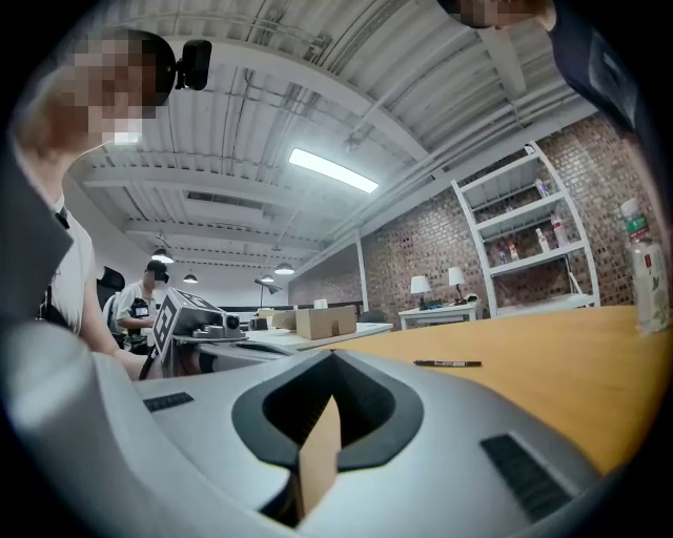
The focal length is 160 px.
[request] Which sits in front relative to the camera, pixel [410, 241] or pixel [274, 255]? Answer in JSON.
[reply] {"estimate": "pixel [410, 241]"}
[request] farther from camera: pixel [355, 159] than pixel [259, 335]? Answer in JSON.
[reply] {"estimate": true}
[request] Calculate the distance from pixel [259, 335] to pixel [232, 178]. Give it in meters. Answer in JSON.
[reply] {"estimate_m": 2.31}
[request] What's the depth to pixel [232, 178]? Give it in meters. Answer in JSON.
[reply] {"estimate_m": 1.92}
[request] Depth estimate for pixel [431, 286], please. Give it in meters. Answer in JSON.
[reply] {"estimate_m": 2.00}
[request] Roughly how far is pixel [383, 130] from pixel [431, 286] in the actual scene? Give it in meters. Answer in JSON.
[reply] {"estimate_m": 2.01}
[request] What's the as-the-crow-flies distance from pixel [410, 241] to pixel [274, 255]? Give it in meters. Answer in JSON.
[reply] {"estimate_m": 4.02}
